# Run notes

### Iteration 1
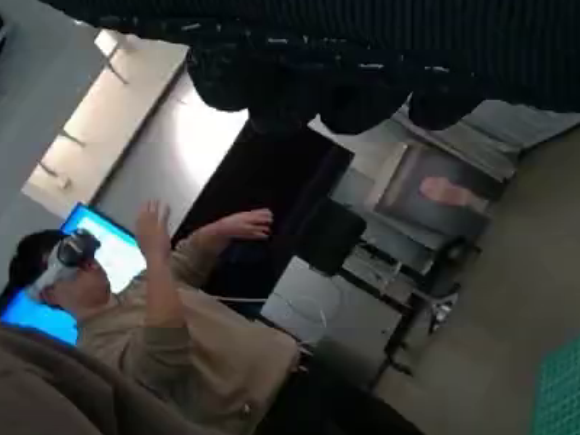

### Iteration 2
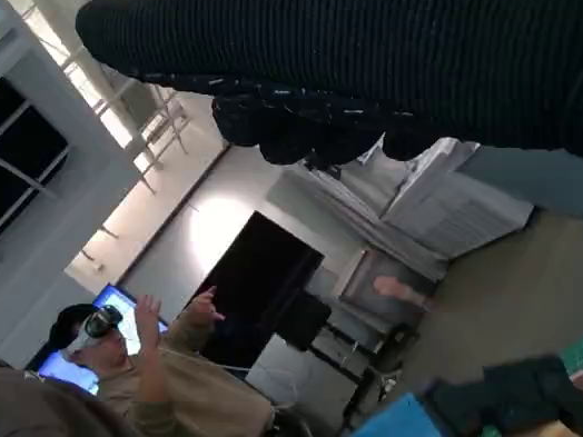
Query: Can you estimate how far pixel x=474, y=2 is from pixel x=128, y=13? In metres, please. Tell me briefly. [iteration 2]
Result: Approximately 0.06 metres.
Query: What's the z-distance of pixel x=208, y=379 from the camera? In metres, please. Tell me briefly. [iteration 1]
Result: 1.16 metres.
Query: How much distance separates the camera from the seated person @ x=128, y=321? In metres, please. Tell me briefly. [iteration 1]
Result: The camera is 1.23 metres from the seated person @ x=128, y=321.
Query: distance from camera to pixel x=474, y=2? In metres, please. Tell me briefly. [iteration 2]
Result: The depth is 0.06 metres.
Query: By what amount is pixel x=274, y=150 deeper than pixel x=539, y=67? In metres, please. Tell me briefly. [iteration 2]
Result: Close to 0.06 metres.
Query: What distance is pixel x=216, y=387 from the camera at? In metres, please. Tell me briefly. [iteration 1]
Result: 1.16 metres or so.
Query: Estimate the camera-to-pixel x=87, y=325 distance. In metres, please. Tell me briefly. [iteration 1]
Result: I'd estimate 1.24 metres.
